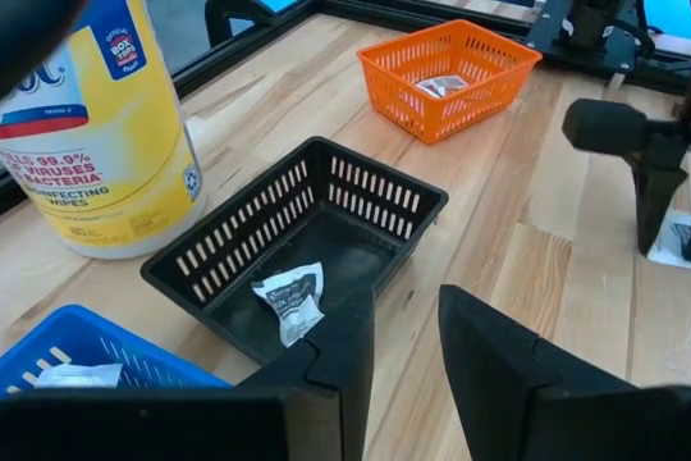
the black tray at pixel (298, 250) left-right relation to gripper = left
gripper advance to level with the black tray at pixel (298, 250) (inches) = 7.4
